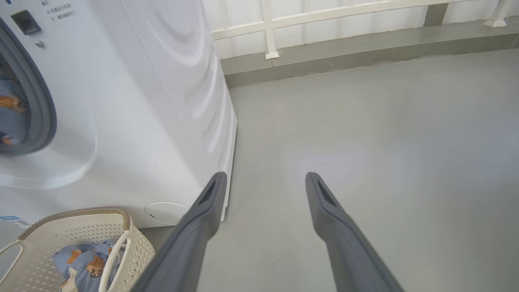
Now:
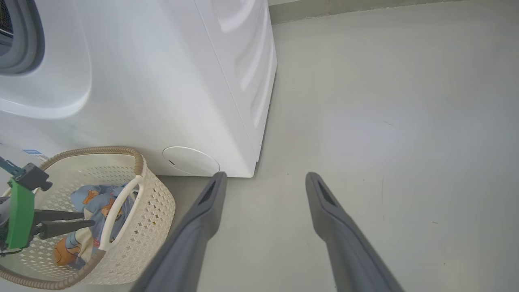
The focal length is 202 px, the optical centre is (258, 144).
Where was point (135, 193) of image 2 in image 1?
[124, 246]
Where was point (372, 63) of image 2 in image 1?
[310, 119]
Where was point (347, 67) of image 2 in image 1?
[292, 123]
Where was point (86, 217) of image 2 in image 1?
[71, 275]
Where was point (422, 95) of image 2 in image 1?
[345, 142]
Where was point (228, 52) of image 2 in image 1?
[198, 130]
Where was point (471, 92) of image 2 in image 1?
[379, 137]
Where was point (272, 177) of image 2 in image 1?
[239, 219]
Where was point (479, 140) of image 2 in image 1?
[385, 173]
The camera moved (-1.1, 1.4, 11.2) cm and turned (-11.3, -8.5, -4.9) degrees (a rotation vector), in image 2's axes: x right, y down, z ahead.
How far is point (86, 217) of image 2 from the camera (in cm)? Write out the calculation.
Match in image 1: (71, 275)
Lens distortion: too large to triangulate
Estimated depth ≈ 35.3 cm
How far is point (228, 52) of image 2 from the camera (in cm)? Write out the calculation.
Match in image 1: (198, 130)
Lens distortion: small
With the camera's turn undone = (198, 130) rotated by (11.3, 8.5, 4.9) degrees = (231, 86)
Disparity in y = 86 - 52 = 34 px
Pixels from centre = 86 - 144 = -58 px
Depth = (focal length × move down - pixels from centre × move ahead) / disparity = (202 × 1.4 - (-58) × 11.2) / 34 = (282.8 - (-649.6)) / 34 = 932.4 / 34 = 27.4 cm
